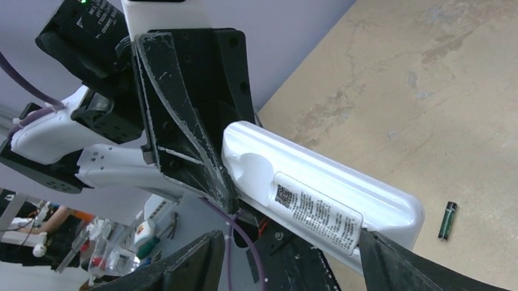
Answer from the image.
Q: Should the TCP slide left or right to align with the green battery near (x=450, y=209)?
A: right
